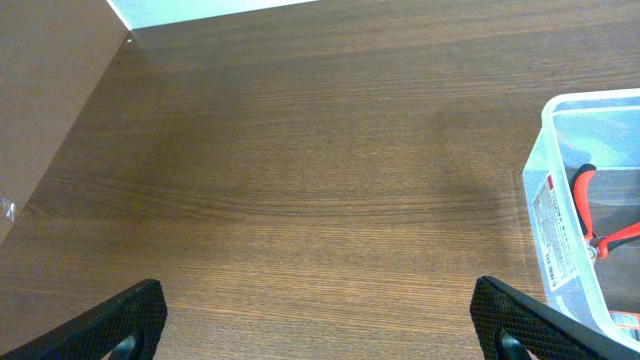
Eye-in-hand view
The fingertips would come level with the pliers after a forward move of 15.4 cm.
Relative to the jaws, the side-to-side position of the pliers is 24.5 cm right.
